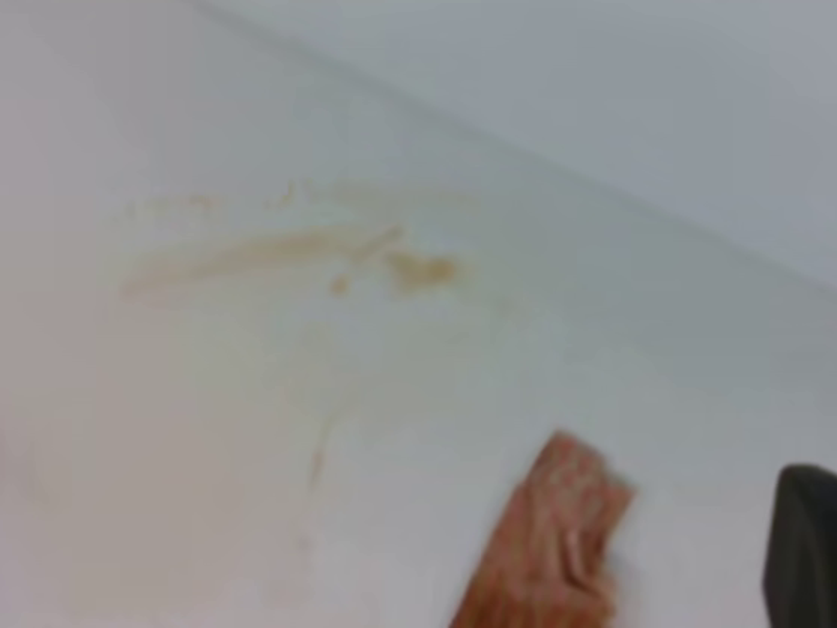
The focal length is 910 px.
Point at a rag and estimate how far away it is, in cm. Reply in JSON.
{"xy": [549, 546], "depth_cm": 46.3}
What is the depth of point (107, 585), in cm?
44.6
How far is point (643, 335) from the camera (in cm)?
57.0
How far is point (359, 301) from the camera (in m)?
0.560
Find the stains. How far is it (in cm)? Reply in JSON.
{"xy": [302, 257], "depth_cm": 57.2}
